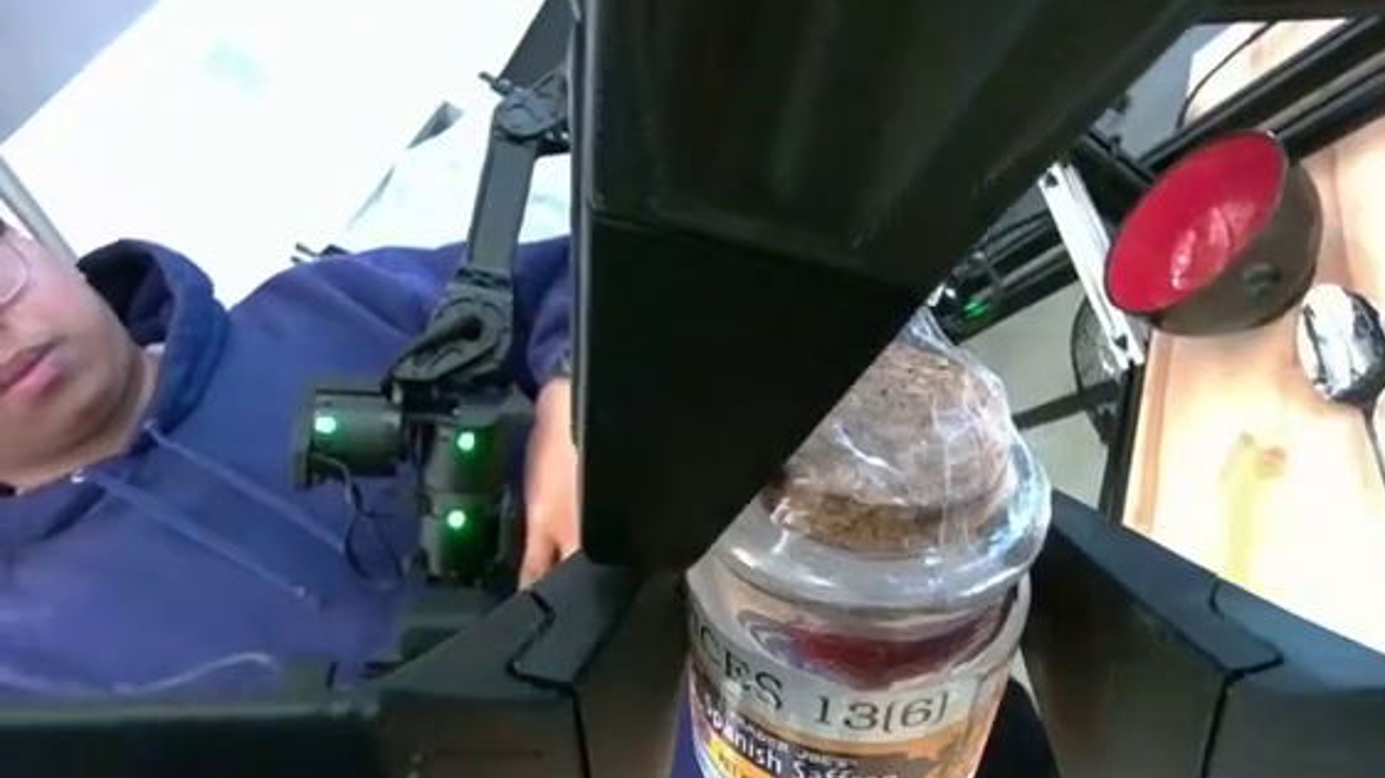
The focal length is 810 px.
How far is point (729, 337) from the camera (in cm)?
6.1
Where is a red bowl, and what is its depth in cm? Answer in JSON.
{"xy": [1203, 225], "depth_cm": 46.8}
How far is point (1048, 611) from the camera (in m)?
0.09
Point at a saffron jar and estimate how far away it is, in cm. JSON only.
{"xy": [862, 618], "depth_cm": 7.6}
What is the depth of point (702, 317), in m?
0.06
